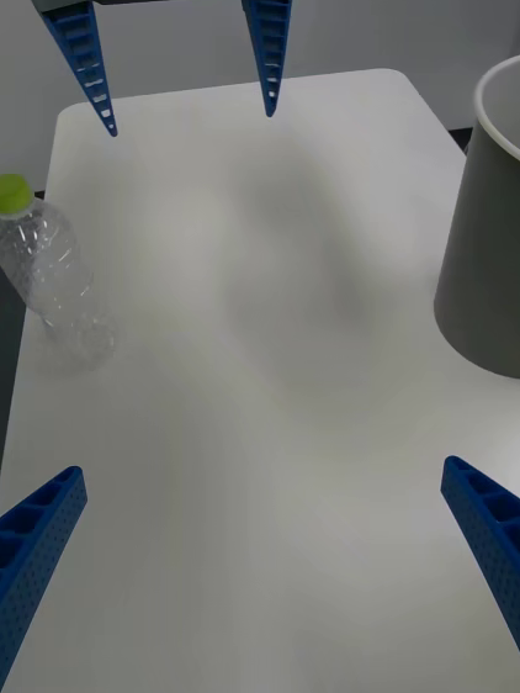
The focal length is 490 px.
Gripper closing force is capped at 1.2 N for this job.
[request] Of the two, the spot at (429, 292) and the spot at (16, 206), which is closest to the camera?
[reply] The spot at (16, 206).
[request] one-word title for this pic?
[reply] Tabletop
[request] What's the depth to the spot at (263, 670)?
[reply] About 337 mm.
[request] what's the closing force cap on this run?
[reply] The closing force is capped at 1.2 N.
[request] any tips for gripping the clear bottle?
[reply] Close gently around its body, since thin plastic can crumple under a hard squeeze.
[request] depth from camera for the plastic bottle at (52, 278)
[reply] About 379 mm.
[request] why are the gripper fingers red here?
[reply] They're blue, not red.
